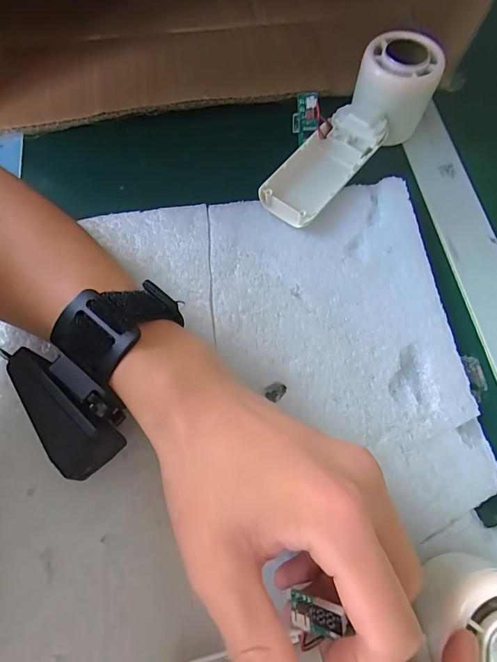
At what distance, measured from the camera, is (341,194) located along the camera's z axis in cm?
27.6

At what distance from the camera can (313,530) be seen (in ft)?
0.405

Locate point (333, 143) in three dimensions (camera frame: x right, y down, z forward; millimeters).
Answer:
(63, -138, 286)

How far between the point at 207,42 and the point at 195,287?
256 millimetres

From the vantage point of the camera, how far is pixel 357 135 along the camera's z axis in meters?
0.284

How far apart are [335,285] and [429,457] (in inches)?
4.52

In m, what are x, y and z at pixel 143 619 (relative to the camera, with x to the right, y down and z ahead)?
(-0.051, 0.138, 0.187)

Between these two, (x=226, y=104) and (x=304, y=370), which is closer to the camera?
(x=304, y=370)

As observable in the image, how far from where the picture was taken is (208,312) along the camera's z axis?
0.804 feet

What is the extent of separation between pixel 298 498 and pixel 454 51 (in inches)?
14.49

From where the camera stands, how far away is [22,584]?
7.44 inches

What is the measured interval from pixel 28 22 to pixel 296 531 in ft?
1.508

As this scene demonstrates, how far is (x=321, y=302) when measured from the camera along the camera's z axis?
0.250 meters

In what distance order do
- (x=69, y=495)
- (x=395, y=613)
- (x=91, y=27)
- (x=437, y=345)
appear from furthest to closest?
(x=91, y=27), (x=437, y=345), (x=69, y=495), (x=395, y=613)

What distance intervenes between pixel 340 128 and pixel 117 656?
342 mm

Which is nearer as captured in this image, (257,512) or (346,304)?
(257,512)

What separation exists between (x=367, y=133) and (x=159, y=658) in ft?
1.096

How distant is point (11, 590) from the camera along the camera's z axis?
18.8 cm

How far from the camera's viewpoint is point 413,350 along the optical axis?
24.0cm

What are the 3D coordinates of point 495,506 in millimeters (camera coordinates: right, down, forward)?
(137, 98, 217)

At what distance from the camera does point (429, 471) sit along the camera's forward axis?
0.694 feet

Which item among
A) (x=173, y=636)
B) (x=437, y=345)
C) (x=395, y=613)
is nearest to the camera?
(x=395, y=613)
